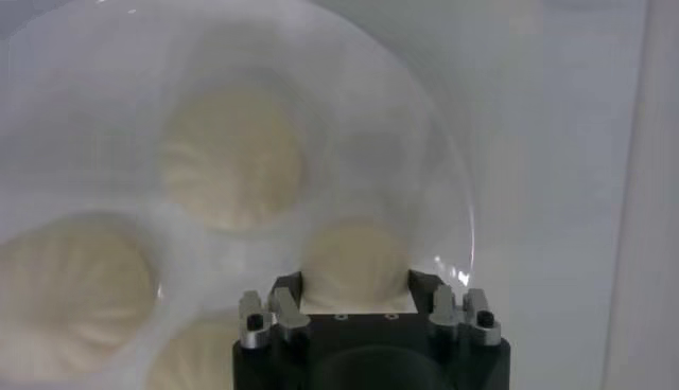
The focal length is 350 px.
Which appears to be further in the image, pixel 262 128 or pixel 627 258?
pixel 627 258

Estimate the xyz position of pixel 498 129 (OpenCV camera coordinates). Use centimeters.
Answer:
(12.0, -5.5, 26.7)

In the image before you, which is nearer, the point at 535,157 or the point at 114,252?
the point at 114,252

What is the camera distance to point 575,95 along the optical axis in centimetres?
28.4

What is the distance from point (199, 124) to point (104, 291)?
10.9 cm

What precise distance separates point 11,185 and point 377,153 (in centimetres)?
20.4

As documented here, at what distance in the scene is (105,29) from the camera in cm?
17.6

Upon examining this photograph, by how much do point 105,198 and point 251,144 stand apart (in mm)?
87

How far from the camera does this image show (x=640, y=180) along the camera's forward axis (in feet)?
1.001

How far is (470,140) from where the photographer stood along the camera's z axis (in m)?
0.261

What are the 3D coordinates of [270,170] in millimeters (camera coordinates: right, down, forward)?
(-45, -20, 219)

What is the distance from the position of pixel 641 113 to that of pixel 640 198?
74mm

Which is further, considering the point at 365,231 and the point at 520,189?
the point at 520,189

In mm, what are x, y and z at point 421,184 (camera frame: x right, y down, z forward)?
(54, -11, 239)

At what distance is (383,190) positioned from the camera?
239 mm

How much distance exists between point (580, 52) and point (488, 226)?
0.530 feet

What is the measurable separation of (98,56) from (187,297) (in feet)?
0.467

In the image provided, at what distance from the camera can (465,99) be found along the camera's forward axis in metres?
0.257

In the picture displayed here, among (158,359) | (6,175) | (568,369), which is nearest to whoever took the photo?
(6,175)

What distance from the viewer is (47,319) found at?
0.187 m

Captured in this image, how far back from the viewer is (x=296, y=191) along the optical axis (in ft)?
0.740

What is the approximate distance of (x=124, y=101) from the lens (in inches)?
7.53

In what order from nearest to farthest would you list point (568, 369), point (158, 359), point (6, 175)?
point (6, 175), point (158, 359), point (568, 369)
